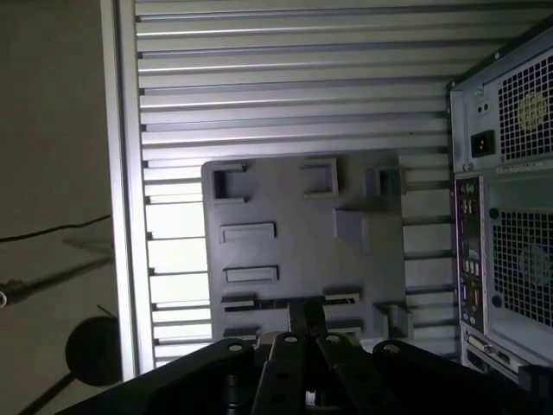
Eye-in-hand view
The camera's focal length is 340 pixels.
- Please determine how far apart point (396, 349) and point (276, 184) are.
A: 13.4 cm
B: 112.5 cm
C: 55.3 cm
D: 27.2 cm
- D: 27.2 cm
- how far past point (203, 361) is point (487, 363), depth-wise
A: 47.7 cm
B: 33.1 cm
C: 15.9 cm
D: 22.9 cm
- D: 22.9 cm
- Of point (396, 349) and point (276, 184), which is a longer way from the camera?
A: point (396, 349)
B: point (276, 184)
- B: point (276, 184)
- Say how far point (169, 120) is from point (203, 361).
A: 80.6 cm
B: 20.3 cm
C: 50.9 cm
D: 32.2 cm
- D: 32.2 cm
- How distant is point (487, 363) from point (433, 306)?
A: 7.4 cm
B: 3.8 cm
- A: 7.4 cm
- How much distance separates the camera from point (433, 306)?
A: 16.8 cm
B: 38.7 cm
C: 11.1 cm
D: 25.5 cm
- B: 38.7 cm
